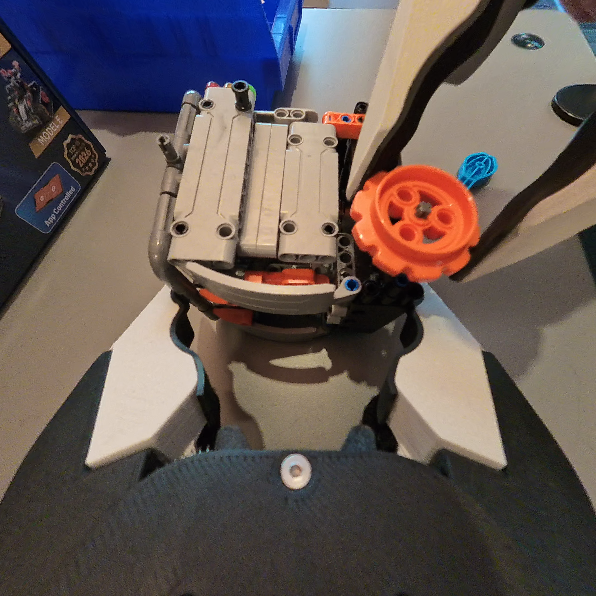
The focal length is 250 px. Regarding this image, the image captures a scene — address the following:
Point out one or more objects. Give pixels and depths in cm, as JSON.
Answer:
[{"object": "grey table", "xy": [80, 290], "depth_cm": 18.7}, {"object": "blue bin", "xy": [155, 51], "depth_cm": 21.2}, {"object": "dark printed box", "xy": [42, 167], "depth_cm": 18.8}, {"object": "orange toothed wheel", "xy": [414, 222], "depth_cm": 7.6}, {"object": "grey brick-built model", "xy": [255, 200], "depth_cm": 10.1}]

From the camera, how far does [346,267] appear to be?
0.102 meters

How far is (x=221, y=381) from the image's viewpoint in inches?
6.20

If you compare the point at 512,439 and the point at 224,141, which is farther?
the point at 224,141

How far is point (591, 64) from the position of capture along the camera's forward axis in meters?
0.268

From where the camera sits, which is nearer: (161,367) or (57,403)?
(161,367)

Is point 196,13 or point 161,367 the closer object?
point 161,367

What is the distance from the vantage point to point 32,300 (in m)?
0.185

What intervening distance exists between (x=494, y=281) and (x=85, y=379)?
229 millimetres

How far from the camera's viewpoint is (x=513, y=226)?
0.066 meters

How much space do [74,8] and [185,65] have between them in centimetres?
7.8

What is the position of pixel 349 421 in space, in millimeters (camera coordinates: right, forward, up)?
(30, 146, -72)

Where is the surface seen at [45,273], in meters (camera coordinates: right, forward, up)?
(-0.196, 0.194, 0.019)

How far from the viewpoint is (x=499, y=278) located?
177 millimetres

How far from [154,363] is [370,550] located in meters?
0.070

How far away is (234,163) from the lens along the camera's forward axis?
99 millimetres

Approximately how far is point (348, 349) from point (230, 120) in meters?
0.137

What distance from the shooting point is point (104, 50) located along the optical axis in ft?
0.705
